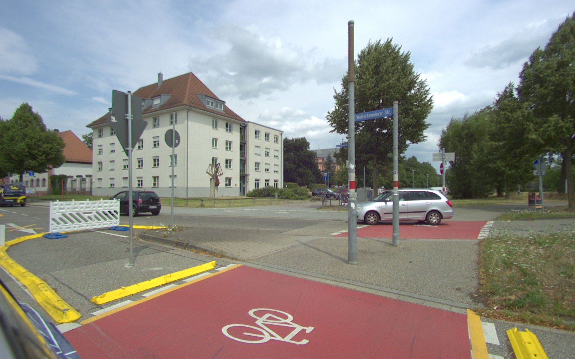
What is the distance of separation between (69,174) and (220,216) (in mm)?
61865

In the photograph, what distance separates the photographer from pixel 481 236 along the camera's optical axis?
29.6ft

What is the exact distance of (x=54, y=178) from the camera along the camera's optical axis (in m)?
58.6

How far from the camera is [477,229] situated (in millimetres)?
10479

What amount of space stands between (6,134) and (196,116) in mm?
20620

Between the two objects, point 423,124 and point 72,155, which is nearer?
point 423,124

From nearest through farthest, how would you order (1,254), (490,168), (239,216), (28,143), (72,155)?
(1,254)
(239,216)
(490,168)
(28,143)
(72,155)

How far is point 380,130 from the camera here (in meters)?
23.7

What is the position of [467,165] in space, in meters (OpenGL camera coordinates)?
(22.13, 1.55, -35.76)

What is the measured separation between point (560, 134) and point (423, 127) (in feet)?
22.8

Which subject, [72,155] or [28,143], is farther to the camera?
[72,155]

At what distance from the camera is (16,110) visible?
114 ft

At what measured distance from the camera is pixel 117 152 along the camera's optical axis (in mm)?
46588

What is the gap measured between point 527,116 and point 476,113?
70.0ft

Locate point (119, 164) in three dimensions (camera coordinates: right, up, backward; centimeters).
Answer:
(-2522, 210, -4613)

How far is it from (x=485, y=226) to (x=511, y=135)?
10927 mm

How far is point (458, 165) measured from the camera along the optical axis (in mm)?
36620

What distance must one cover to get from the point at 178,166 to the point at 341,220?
2919 cm

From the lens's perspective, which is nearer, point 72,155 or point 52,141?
point 52,141

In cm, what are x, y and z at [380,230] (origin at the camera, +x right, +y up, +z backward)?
(350, -181, -1071)

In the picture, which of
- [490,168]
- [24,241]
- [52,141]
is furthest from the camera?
[52,141]

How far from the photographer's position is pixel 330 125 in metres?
21.7

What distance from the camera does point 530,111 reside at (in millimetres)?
17327
